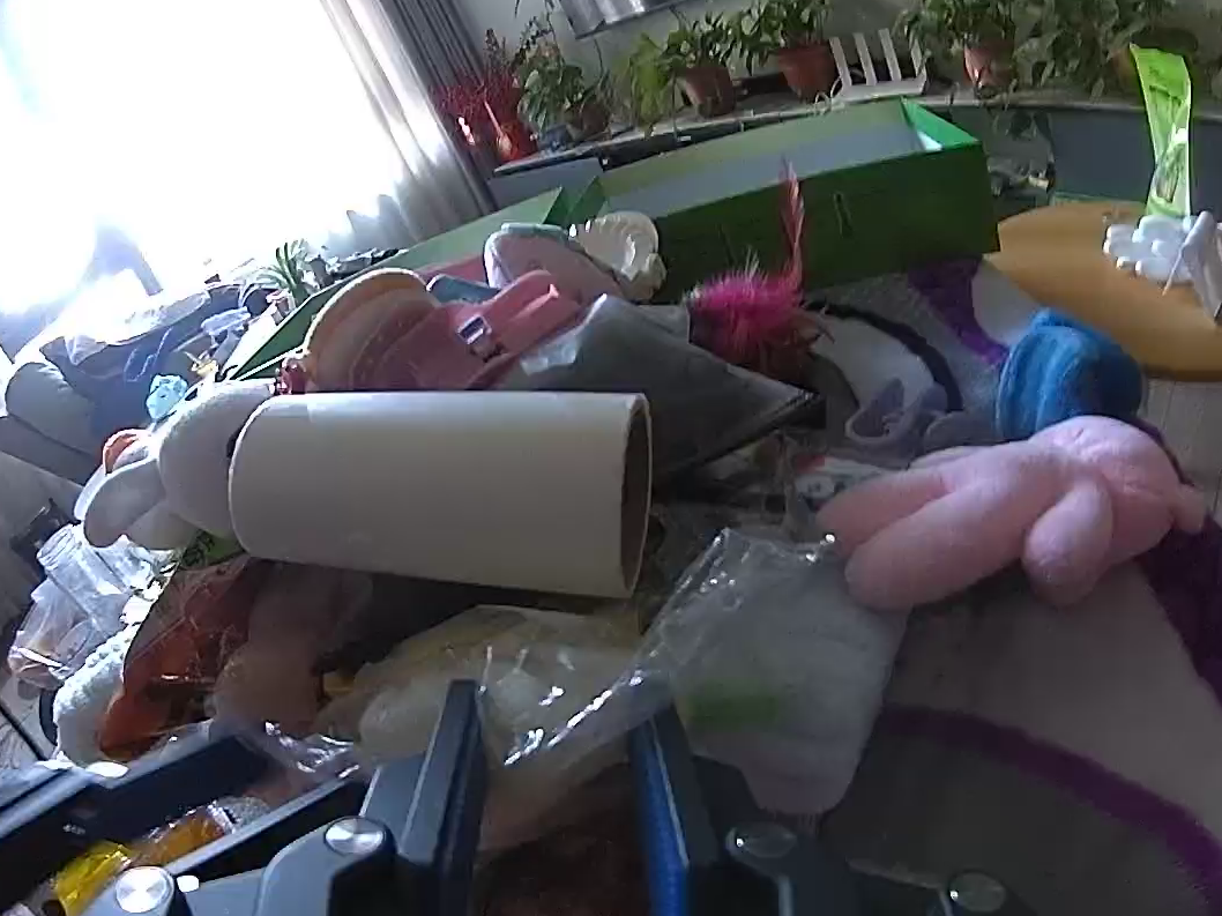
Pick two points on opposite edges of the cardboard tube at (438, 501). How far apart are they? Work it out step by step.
True size ≈ 4.1 cm
Edge pixels: (432, 577), (447, 393)
Size in the image = √((447 − 432)² + (577 − 393)²) = 185 px
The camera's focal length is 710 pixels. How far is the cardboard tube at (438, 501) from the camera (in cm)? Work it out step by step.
Depth = focal length × true size ÷ size in the image = 710 × 4.1 ÷ 185 = 15.7 cm
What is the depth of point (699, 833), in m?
0.080
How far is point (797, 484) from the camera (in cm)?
21.7
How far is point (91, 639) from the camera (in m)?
0.699
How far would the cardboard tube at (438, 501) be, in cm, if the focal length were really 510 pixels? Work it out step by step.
Depth = focal length × true size ÷ size in the image = 510 × 4.1 ÷ 185 = 11.3 cm
